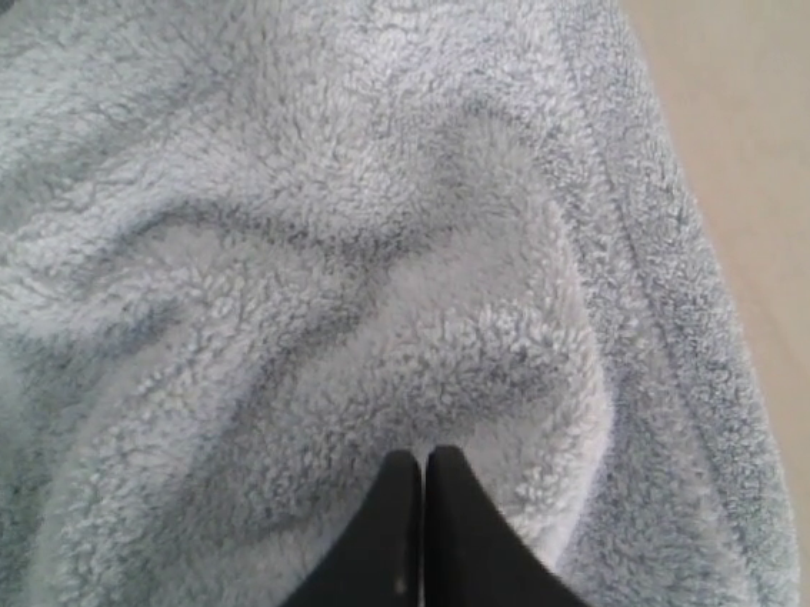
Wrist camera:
the move, not forward, that aims the claw at the towel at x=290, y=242?
3.0 centimetres to the left, 2.9 centimetres up.
What forward advance puts the fingertips level with the towel?
Roughly 6.1 centimetres.
